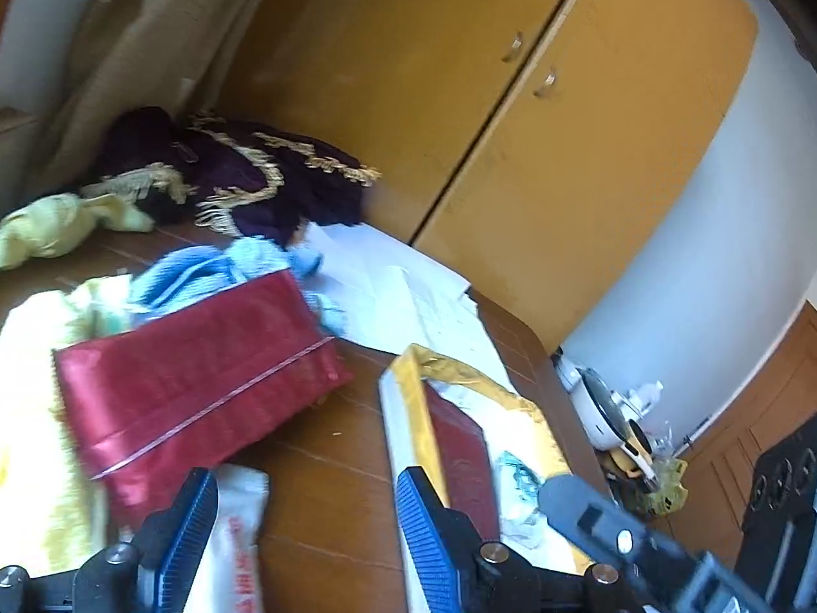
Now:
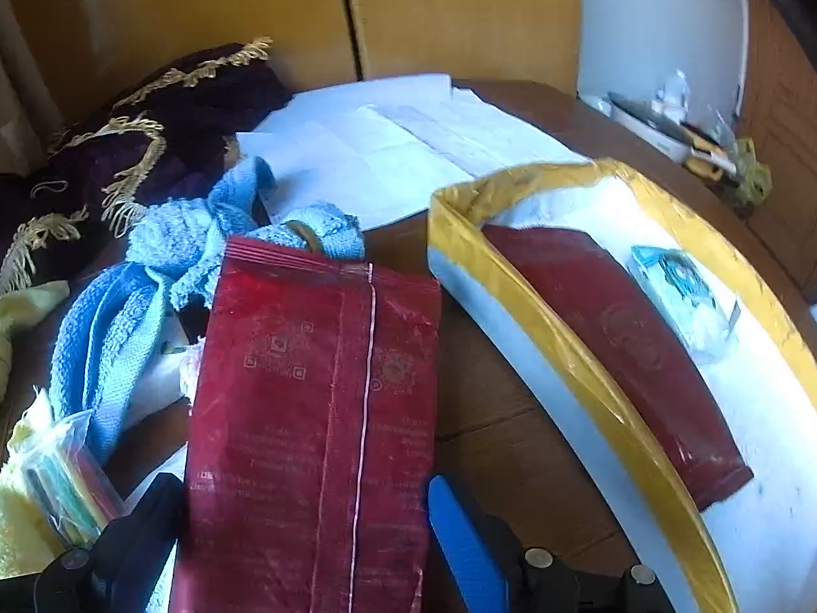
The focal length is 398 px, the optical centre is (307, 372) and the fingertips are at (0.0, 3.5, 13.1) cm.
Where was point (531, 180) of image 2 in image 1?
[471, 378]
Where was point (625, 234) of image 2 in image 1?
[507, 443]
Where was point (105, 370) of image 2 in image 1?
[178, 299]
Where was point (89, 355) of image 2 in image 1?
[174, 285]
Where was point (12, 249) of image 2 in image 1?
[140, 171]
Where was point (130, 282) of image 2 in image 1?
[222, 266]
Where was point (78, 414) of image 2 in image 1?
[146, 308]
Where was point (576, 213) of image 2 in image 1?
[485, 416]
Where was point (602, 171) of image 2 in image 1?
[521, 406]
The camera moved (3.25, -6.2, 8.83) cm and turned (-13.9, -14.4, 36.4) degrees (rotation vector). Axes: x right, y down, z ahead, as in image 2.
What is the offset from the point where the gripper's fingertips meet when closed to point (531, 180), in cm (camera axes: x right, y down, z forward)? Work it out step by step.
Same point in image 1: (471, 378)
Lens distortion: too large to triangulate
Depth ≈ 17.9 cm
Right of the camera ≈ 12.7 cm
Down from the camera ≈ -10.9 cm
From the fingertips = (right, down, depth) − fingertips = (12.7, -10.9, 17.9) − (0.0, 3.5, 13.1) = (12.7, -14.4, 4.8) cm
Between the fingers? no
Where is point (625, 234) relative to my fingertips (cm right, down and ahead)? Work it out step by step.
Same point in image 1: (507, 443)
Lens distortion: too large to triangulate
Depth ≈ 18.5 cm
Right of the camera ≈ 20.8 cm
Down from the camera ≈ -9.0 cm
From the fingertips = (right, down, depth) − fingertips = (20.8, -9.0, 18.5) − (0.0, 3.5, 13.1) = (20.8, -12.5, 5.4) cm
Between the fingers? no
